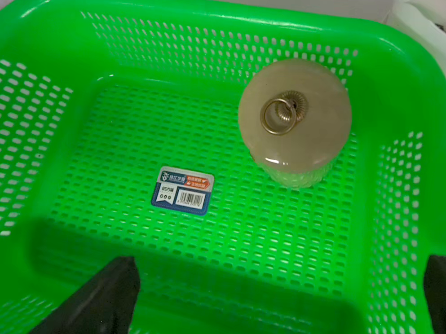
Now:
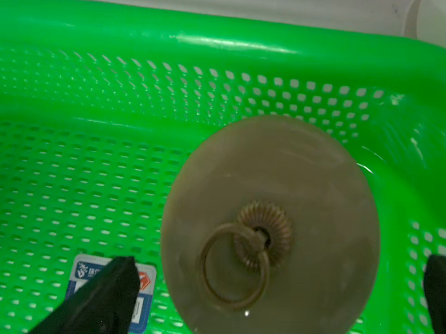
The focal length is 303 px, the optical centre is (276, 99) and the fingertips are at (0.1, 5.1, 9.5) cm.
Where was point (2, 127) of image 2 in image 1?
[113, 88]
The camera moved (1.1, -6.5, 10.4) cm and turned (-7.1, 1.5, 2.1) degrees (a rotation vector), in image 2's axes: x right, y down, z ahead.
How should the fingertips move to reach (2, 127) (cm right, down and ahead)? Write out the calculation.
Match in image 1: (113, 88)
Lens distortion: small
With the camera's turn undone = (113, 88) rotated by (7.1, -1.5, -2.1) degrees = (100, 56)
Shift in x = 100 - 2 = 98 px
Pixels from centre = 100 - 276 = -176 px
Depth = (focal length * move right - pixels from centre * move ahead) / shift = (303 * 1.1 - (-176) * 10.4) / 98 = (333.3 - (-1830.4)) / 98 = 2163.7 / 98 = 22.1 cm
Right of the camera ≈ -20.1 cm
Down from the camera ≈ 1.9 cm
From the fingertips = (right, down, depth) - fingertips = (-20.1, 1.9, 22.1) - (0.1, 5.1, 9.5) = (-20.2, -3.2, 12.6) cm
Between the fingers? no
